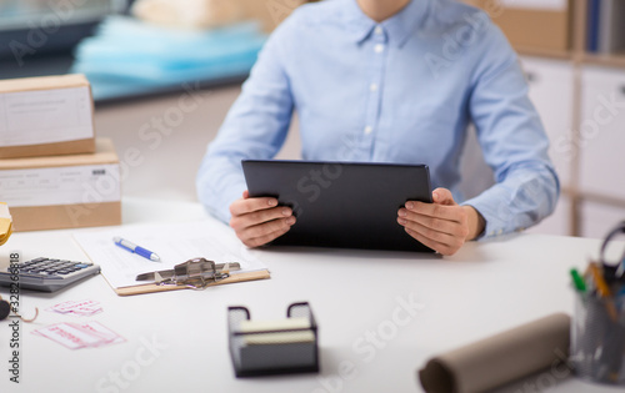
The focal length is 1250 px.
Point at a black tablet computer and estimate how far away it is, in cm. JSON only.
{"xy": [341, 200], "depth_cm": 180.6}
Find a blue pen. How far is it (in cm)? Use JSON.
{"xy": [136, 248], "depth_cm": 186.2}
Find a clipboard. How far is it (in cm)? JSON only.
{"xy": [190, 277], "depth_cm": 175.7}
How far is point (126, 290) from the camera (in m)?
1.735
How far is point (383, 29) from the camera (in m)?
2.185
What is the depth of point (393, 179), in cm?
175.6
